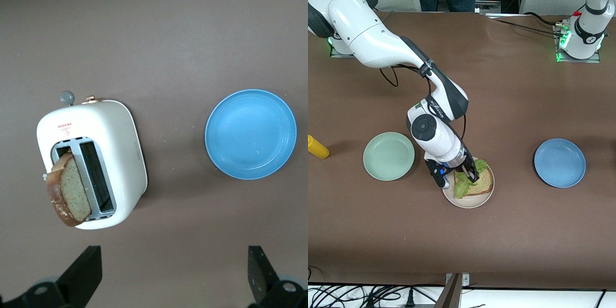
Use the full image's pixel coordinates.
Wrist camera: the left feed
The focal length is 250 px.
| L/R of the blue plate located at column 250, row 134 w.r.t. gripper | right |
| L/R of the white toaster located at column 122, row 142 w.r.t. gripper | left |
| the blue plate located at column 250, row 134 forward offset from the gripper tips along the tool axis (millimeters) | 397 |
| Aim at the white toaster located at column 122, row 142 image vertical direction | up |
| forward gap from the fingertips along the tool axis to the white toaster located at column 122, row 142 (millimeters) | 294 |
